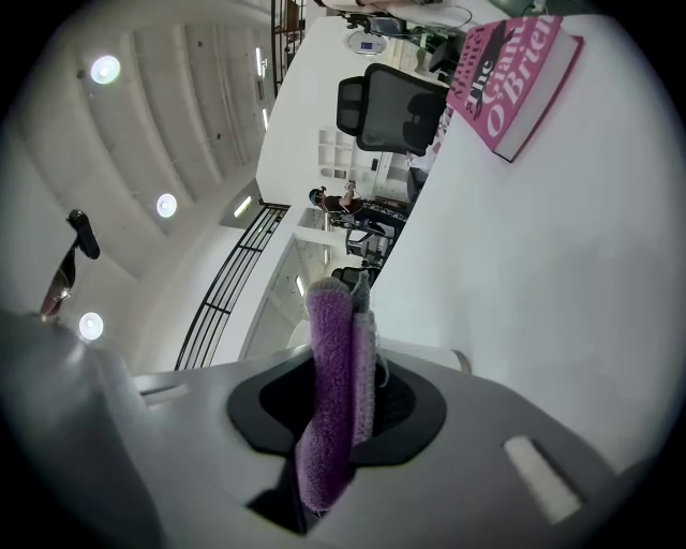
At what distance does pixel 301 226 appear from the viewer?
379.9 centimetres

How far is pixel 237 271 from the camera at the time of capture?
129.17 inches

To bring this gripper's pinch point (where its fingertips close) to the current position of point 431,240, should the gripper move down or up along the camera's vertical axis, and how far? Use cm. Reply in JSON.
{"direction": "up", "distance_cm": 11.1}

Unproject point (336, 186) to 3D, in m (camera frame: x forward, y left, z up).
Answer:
(3.333, 0.137, 1.814)

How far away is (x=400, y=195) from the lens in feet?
9.000

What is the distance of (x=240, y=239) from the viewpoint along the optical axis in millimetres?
3688

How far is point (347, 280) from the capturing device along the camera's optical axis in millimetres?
2230

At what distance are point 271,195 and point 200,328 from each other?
365.2 centimetres

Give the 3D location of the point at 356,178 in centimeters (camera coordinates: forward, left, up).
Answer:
(305.4, -28.8, 183.9)

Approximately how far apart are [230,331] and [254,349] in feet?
3.499

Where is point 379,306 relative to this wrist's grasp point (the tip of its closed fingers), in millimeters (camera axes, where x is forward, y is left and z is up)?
(548, -164, -103)

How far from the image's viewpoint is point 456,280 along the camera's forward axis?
20.3cm

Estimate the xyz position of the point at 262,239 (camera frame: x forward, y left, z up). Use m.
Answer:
(3.796, 2.012, 0.726)

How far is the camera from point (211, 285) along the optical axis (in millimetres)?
2983

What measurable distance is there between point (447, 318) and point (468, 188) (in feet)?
0.650

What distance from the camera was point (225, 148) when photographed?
4.385m

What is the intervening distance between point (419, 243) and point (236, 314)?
10.556 feet

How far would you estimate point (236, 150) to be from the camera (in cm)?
488.1

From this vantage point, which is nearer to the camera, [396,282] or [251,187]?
[396,282]

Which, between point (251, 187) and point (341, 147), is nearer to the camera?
point (341, 147)

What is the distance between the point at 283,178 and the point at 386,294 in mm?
3971

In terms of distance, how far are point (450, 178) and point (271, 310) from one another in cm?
418.4

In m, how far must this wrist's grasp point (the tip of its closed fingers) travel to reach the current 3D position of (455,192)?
0.303

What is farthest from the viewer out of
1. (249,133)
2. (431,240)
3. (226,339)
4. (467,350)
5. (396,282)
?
(249,133)

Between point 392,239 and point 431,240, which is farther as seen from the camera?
point 392,239

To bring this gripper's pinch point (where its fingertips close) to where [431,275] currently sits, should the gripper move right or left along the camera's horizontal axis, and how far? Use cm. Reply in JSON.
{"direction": "right", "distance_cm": 17.8}

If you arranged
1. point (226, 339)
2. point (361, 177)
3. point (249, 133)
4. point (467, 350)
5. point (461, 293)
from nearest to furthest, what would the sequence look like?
point (467, 350), point (461, 293), point (226, 339), point (361, 177), point (249, 133)
